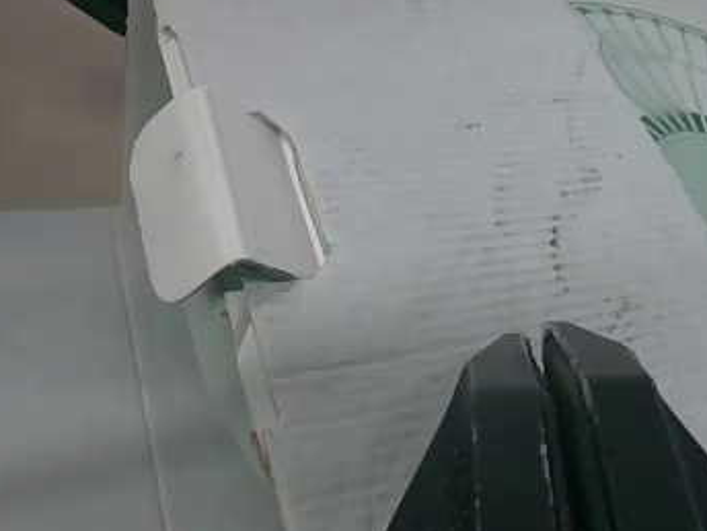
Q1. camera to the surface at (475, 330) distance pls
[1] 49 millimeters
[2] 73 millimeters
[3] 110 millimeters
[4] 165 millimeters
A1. 3

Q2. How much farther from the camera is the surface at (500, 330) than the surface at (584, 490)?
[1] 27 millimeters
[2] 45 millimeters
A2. 2

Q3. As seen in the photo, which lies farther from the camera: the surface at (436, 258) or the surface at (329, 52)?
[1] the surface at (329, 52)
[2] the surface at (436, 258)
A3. 1

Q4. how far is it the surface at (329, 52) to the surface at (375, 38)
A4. 10 millimeters

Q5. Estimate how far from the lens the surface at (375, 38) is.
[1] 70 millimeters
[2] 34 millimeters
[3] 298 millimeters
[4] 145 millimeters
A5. 4

